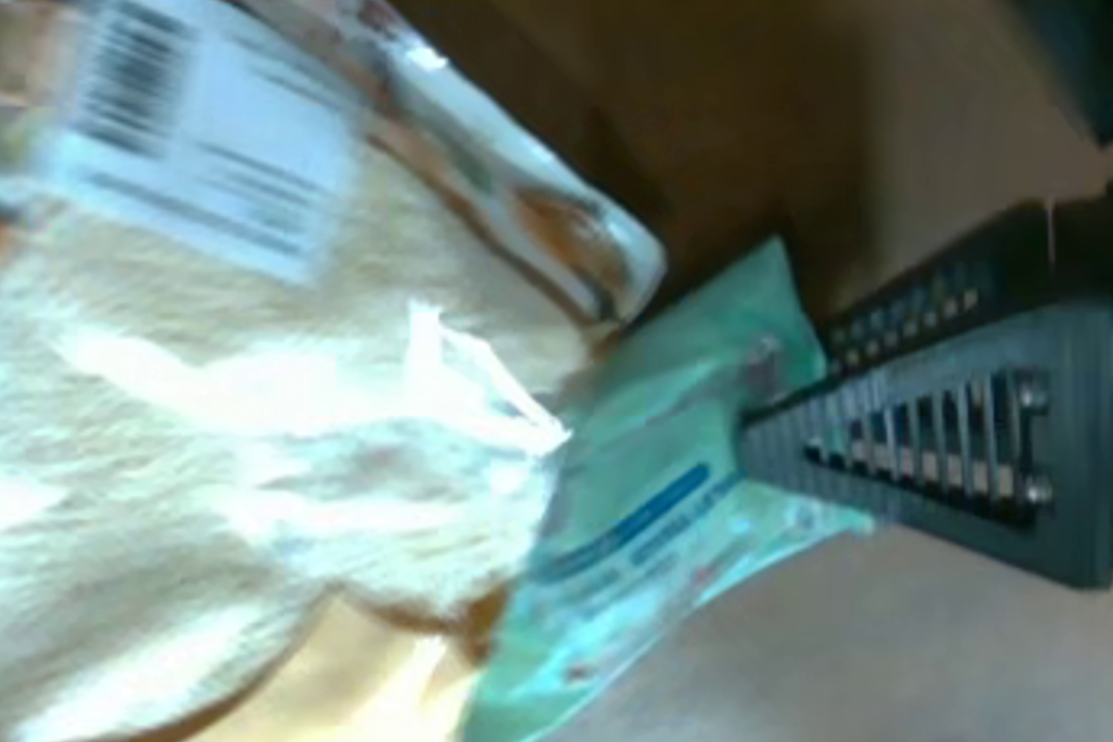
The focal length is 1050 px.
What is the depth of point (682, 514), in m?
0.23
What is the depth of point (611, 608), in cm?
23.6
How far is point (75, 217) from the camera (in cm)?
16.3
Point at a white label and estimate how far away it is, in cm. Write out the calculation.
Pixel: (214, 120)
Edges: (78, 73), (346, 176)
Apparent size = sqrt((346 - 78)^2 + (176 - 73)^2) = 287 px
Real size: about 4.4 cm
Depth = focal length * real size / apparent size = 1050 * 4.4 / 287 = 16.1 cm
